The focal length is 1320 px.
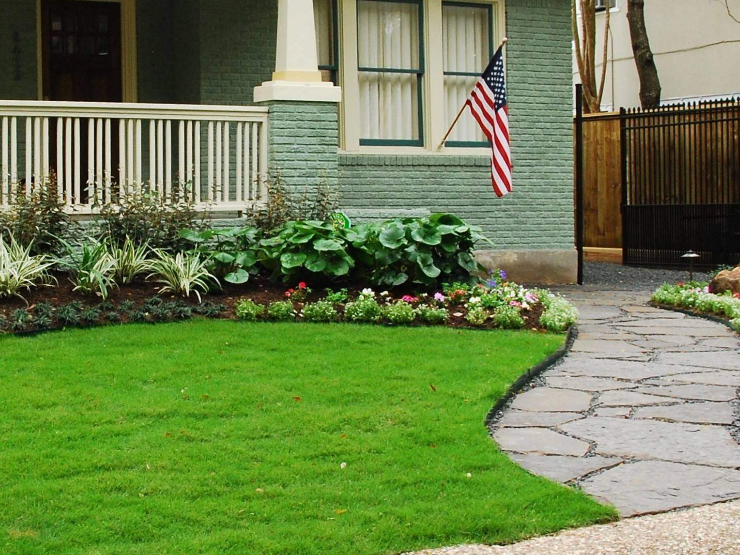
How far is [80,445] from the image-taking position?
6567 millimetres

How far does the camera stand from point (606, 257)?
19.2m

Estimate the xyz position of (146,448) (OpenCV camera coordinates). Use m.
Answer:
(-1.11, 0.85, 6.56)

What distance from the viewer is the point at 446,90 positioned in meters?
15.1

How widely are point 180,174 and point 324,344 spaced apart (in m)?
3.36

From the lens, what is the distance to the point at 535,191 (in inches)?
612

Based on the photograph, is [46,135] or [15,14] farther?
[15,14]

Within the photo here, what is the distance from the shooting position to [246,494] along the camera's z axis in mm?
5951

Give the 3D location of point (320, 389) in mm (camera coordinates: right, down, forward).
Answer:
(-299, 663, 7926)

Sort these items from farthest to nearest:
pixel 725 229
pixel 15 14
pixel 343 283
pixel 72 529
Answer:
1. pixel 725 229
2. pixel 15 14
3. pixel 343 283
4. pixel 72 529

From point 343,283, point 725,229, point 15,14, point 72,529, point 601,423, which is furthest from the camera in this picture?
point 725,229

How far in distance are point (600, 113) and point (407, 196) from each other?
531cm

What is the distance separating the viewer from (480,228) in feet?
49.3

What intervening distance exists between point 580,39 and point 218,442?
20538 millimetres

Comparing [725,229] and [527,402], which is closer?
[527,402]

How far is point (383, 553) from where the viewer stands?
17.5 ft

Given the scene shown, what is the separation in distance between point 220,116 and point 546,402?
5136mm

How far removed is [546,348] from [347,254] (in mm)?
2095

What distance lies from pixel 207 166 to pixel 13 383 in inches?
219

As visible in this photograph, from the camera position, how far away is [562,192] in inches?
618

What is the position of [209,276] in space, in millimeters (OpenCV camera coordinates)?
(-1326, -4, 10849)

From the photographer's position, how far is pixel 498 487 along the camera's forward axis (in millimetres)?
6285

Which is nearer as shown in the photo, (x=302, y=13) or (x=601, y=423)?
(x=601, y=423)
